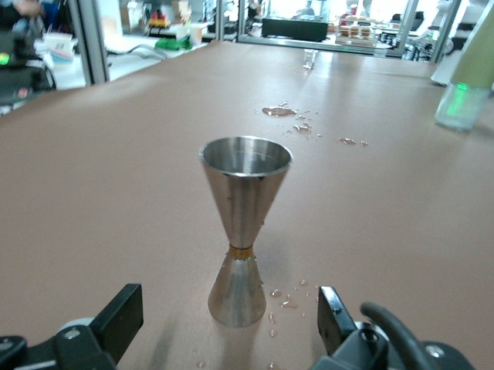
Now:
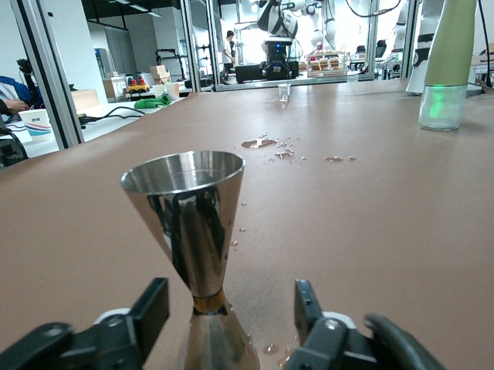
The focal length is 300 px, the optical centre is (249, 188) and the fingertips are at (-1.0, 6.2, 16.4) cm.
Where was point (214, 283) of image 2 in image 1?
[249, 240]
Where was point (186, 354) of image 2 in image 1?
[213, 285]
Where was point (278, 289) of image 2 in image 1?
[285, 250]
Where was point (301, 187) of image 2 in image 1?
[314, 164]
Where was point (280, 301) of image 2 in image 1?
[286, 260]
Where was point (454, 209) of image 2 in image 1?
[445, 208]
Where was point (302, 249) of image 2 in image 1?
[309, 220]
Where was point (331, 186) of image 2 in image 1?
[341, 167]
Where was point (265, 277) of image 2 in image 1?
[275, 239]
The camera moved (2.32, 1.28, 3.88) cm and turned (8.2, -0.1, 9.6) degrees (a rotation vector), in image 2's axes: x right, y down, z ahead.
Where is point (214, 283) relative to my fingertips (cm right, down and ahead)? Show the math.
Same point in image 1: (249, 240)
Lens distortion: small
Corrected for the turn = (249, 240) rotated by (-8.2, 0.1, -9.6) degrees = (262, 285)
Disparity in x = 262 - 214 = 48 px
Pixels from centre = 262 - 249 = 13 px
Depth = (focal length * move right - pixels from centre * move ahead) / disparity = (300 * 2.32 - 13 * 3.88) / 48 = (696 - 50.44) / 48 = 645.56 / 48 = 13.4 cm
Right of the camera = (x - centre x) * depth / focal length = (214 - 249) * 13.4 / 300 = -1.6 cm
Down from the camera = (y - centre y) * depth / focal length = (283 - 188) * 13.4 / 300 = 4.2 cm
Offset = (right, down, depth) - fingertips = (-1.6, 4.2, 13.4) - (-1.0, 6.2, 16.4) = (-0.6, -2.0, -3.0) cm
Between the fingers? no
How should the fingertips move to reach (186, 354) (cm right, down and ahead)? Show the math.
Same point in image 1: (213, 285)
Lens distortion: small
Corrected for the turn = (213, 285) rotated by (-8.2, 0.1, -9.6) degrees = (233, 340)
Disparity in x = 233 - 186 = 47 px
Pixels from centre = 233 - 249 = -16 px
Depth = (focal length * move right - pixels from centre * move ahead) / disparity = (300 * 2.32 - (-16) * 3.88) / 47 = (696 - (-62.08)) / 47 = 758.08 / 47 = 16.1 cm
Right of the camera = (x - centre x) * depth / focal length = (186 - 249) * 16.1 / 300 = -3.4 cm
Down from the camera = (y - centre y) * depth / focal length = (354 - 188) * 16.1 / 300 = 8.9 cm
Offset = (right, down, depth) - fingertips = (-3.4, 8.9, 16.1) - (-1.0, 6.2, 16.4) = (-2.4, 2.7, -0.3) cm
Between the fingers? no
